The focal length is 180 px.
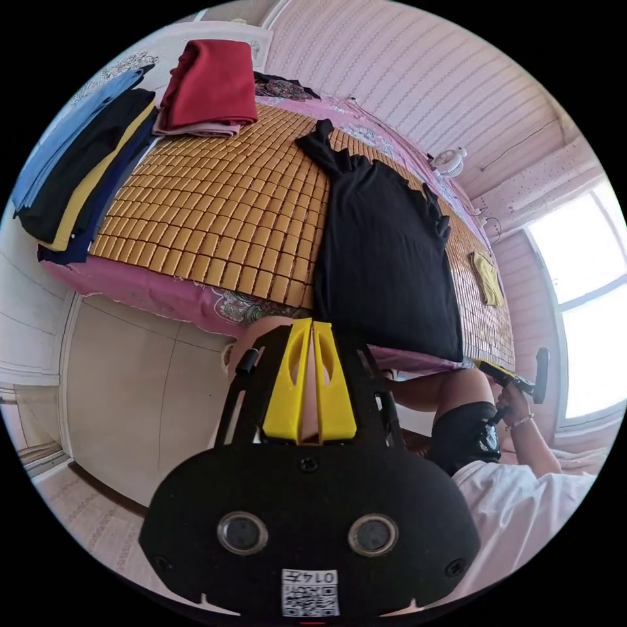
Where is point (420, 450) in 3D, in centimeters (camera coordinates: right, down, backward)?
(33.3, 41.3, -43.6)

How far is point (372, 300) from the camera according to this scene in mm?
411

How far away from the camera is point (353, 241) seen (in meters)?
0.43

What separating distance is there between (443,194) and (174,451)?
237.4 centimetres

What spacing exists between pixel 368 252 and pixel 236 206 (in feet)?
1.10

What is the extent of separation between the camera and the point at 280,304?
13.36 inches

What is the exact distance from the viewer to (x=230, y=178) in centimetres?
34.9

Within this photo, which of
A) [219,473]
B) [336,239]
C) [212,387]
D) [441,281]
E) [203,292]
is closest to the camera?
[219,473]

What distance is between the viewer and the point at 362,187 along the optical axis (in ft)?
1.72

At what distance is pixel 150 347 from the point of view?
690 millimetres

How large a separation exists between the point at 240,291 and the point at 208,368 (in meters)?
0.68

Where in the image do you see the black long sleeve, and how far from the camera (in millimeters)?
(382, 260), 457 millimeters

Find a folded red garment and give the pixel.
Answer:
(212, 82)

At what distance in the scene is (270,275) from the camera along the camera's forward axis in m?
0.33

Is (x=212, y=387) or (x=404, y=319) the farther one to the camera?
(x=212, y=387)

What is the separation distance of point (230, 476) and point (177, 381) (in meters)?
0.96

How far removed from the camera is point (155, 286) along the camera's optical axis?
281 millimetres

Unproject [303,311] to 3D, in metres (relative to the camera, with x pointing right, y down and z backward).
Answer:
(-0.023, -0.017, -0.357)

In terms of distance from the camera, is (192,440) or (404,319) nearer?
(404,319)
